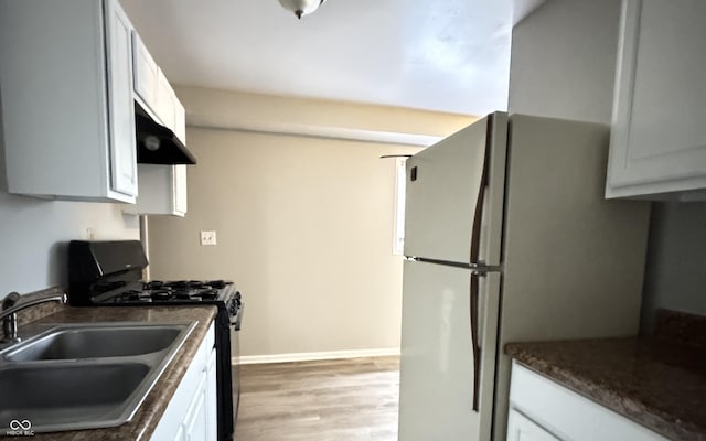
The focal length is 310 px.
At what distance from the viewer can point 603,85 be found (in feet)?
4.32

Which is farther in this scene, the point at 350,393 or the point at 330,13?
the point at 350,393

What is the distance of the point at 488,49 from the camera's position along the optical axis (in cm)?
190

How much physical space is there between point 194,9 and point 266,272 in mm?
2139

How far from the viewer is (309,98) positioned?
2686 mm

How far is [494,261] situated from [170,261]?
281cm

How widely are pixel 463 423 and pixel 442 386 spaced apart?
0.16 meters

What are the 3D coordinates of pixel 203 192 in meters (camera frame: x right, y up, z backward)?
(-1.39, 0.26, -2.85)

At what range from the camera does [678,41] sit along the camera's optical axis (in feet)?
2.85

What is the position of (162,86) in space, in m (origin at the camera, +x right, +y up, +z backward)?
(-1.09, 0.77, -1.75)

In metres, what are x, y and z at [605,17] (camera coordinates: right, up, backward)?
(1.09, 0.88, -1.32)

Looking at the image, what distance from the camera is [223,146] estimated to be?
2865 mm

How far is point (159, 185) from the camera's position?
2016mm

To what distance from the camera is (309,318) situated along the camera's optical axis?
310 centimetres

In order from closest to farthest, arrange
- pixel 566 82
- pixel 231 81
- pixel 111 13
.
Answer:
pixel 111 13 < pixel 566 82 < pixel 231 81

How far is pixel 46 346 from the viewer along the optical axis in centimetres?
112

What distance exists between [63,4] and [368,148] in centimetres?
245

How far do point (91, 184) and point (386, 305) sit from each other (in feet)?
9.04

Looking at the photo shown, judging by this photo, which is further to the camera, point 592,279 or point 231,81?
point 231,81

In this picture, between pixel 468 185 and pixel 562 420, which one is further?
pixel 468 185

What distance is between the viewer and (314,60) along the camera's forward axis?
6.79 ft

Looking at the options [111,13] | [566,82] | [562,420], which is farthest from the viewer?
[566,82]

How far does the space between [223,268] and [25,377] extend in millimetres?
2043
